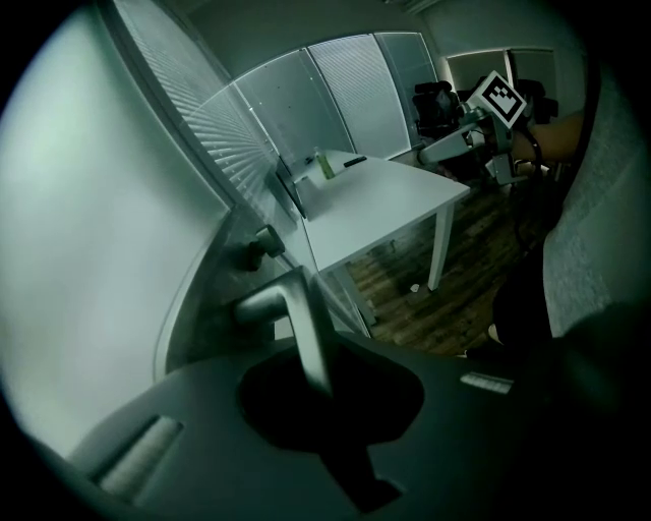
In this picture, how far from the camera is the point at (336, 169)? Around 1014 mm.
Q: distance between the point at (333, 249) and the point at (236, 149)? Around 434 mm.
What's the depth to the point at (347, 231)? Around 517 mm.
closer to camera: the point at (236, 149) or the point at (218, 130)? The point at (218, 130).
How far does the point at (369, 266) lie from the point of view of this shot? Around 1262 mm.
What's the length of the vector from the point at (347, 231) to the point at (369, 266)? Around 819 mm.
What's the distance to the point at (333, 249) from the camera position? Around 486 mm.
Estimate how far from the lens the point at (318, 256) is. Around 490 mm.
